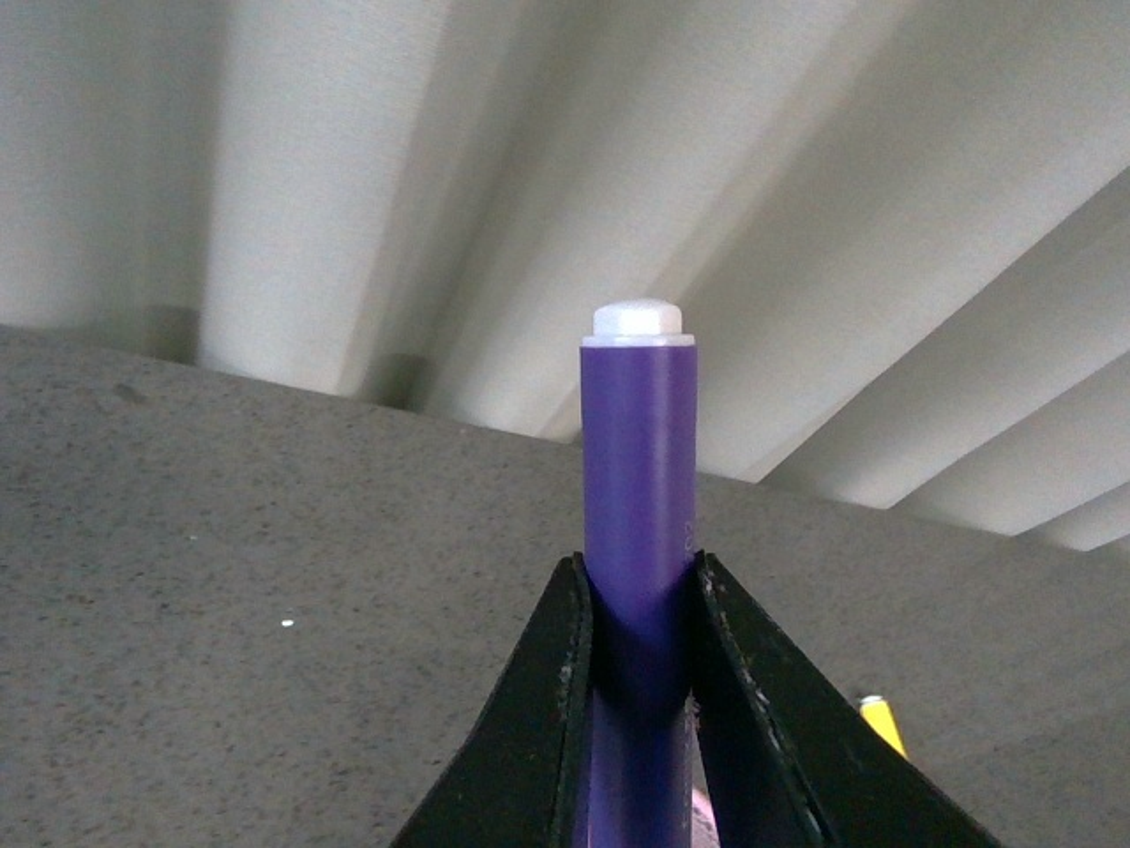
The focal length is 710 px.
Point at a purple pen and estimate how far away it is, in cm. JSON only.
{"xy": [638, 354], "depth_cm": 8.5}
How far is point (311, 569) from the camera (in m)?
0.337
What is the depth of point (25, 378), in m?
0.332
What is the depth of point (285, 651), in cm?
30.8
